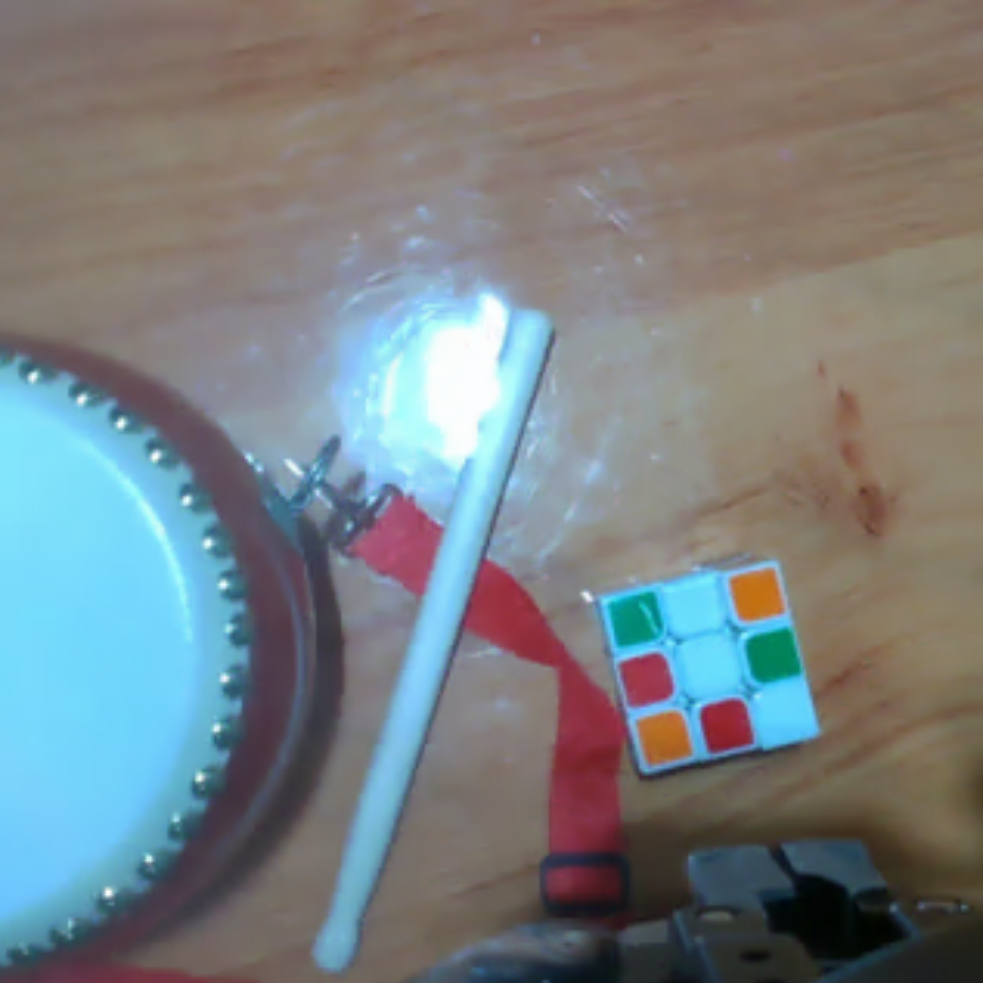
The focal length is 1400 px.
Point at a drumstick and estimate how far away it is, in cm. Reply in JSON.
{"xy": [525, 351], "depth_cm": 47.0}
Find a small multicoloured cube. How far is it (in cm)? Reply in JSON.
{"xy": [696, 631], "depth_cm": 41.6}
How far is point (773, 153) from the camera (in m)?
0.474
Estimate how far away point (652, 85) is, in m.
0.474
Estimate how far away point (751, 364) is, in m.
0.473
